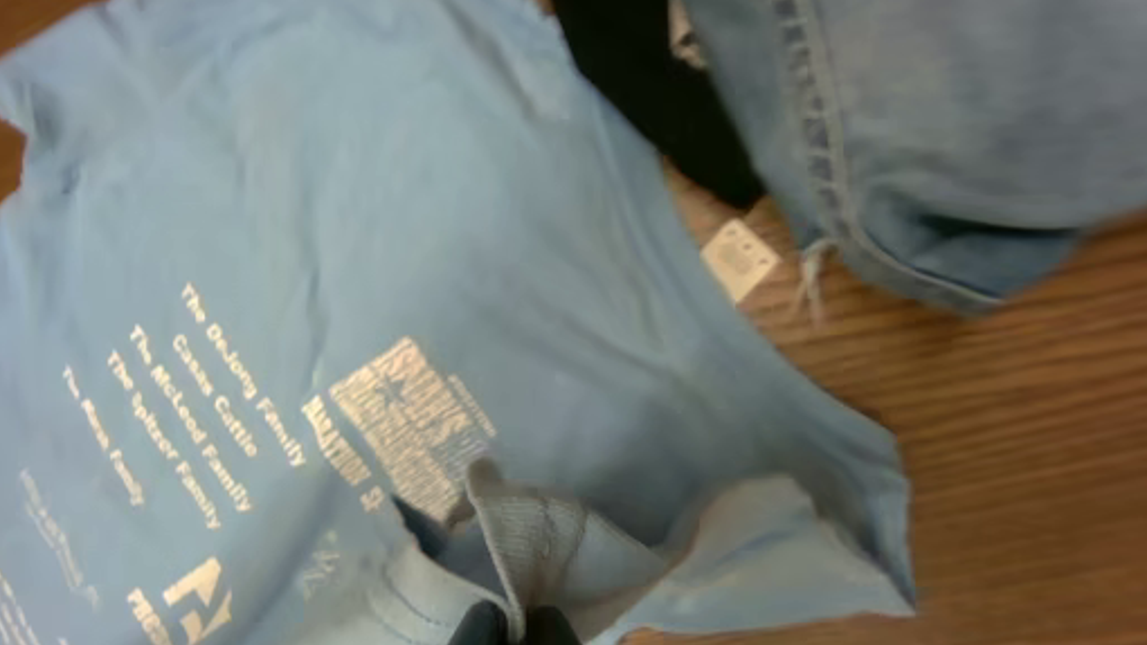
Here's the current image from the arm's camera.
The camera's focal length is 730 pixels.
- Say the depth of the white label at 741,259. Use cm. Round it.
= 30
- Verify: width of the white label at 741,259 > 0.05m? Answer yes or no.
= no
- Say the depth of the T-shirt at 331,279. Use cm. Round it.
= 35
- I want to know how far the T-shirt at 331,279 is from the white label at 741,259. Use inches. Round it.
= 7
